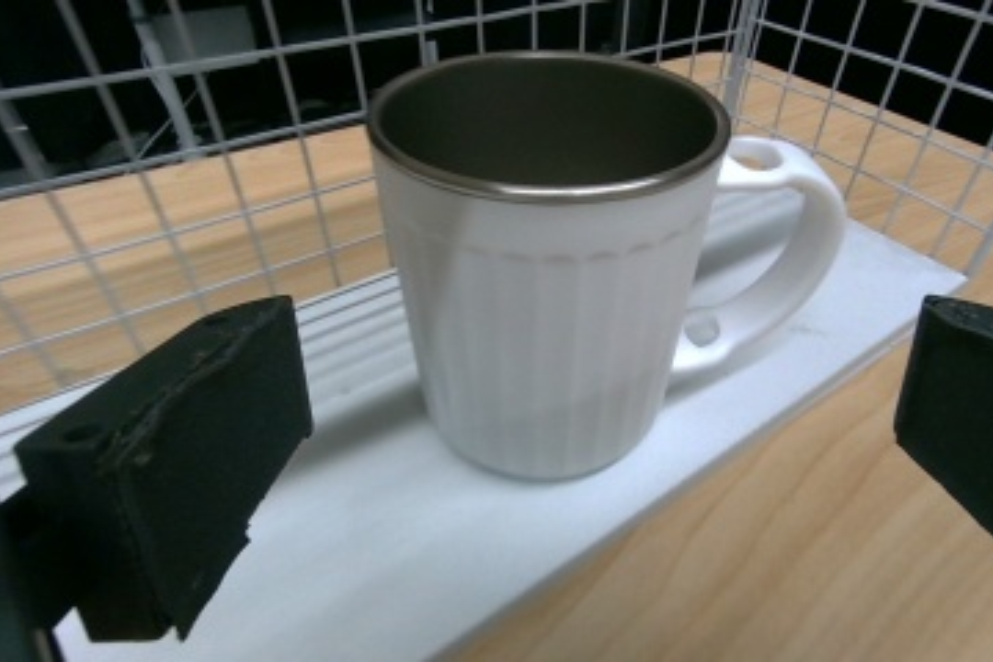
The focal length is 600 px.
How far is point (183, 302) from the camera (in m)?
0.265
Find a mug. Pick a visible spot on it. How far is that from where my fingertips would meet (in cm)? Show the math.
Where the fingertips would meet: pixel (613, 342), depth ≈ 11.2 cm
Mug: pixel (555, 260), depth ≈ 12.4 cm
Ahead = object depth - fingertip depth = 12.4 - 11.2 = 1.2 cm
Right of the fingertips ≈ -1.1 cm
Down from the fingertips ≈ -1.7 cm
Total distance = √(ahead² + right² + down²) = √(1.2² + (-1.1)² + (-1.7)²) = 2.4 cm
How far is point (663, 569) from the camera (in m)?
0.183
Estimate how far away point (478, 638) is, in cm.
16.1
